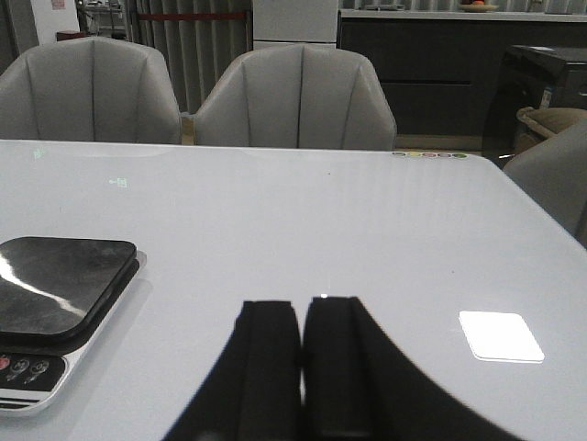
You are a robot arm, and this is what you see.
The depth of pixel x=262, y=190 exceeds that of pixel x=194, y=334 by 0.294 m.
From where the picture was taken, pixel x=233, y=214 is about 0.606 m away.
The distance from the camera to pixel x=262, y=402 comes out to 0.079 m.
Pixel x=252, y=253 and pixel x=28, y=257 sit about 0.220 m from each other.
In camera coordinates, pixel x=252, y=253 has a depth of 0.514 m.
